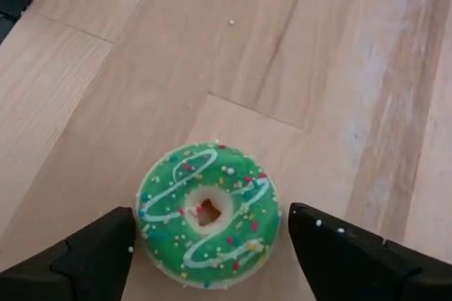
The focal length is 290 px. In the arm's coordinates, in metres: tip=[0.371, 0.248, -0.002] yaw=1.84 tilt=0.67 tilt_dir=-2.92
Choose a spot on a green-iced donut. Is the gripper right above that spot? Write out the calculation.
Green-iced donut: pixel (205, 181)
Where the gripper would land: (213, 213)
Gap right in the image ~ -0.004 m
Gap up in the image ~ 0.007 m
Image right, in the arm's axes = (cos(yaw), sin(yaw)) = (cos(1.84), sin(1.84)) = (-0.266, 0.964)
Image up, in the arm's axes = (-sin(yaw), cos(yaw)) = (-0.964, -0.266)
Move = gap right * image right + gap up * image up = -0.004 * (-0.266, 0.964) + 0.007 * (-0.964, -0.266) = (-0.006, -0.006) m
Goal = tip + move = (0.371, 0.248) + (-0.006, -0.006) = (0.365, 0.242) m
Distance to move = sqrt((-0.006)**2 + (-0.006)**2) = 0.008 m
Lined up (within 0.02 m)? 0.008 < 0.02, so yes
